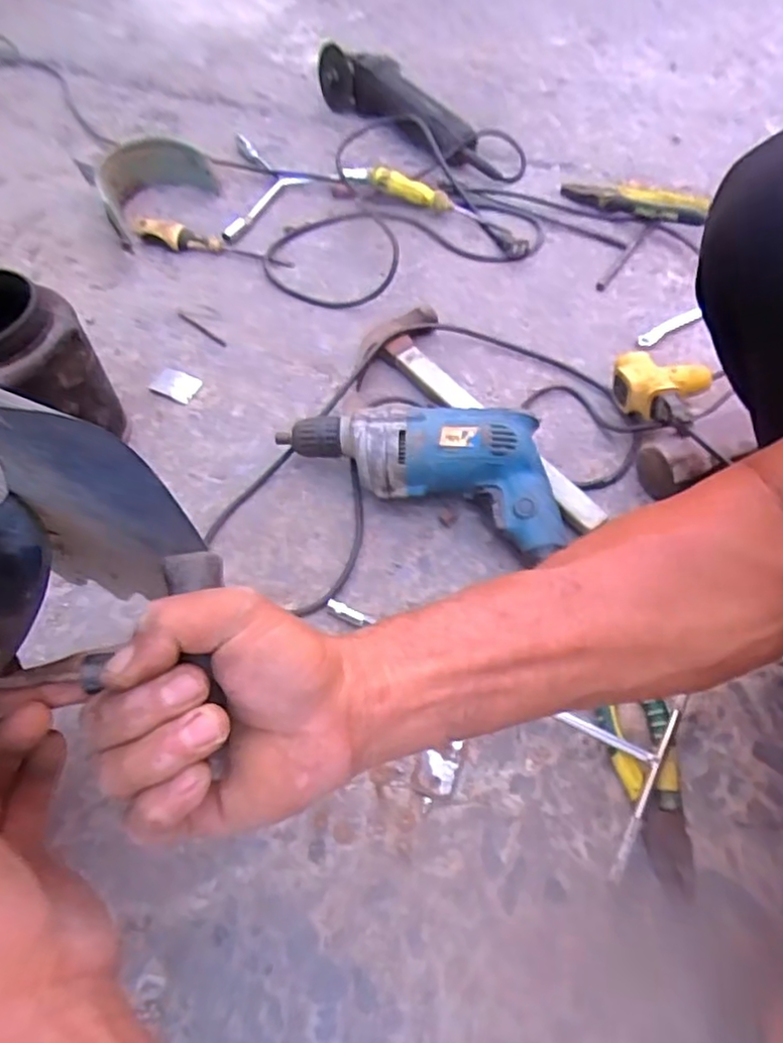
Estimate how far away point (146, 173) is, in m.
0.831
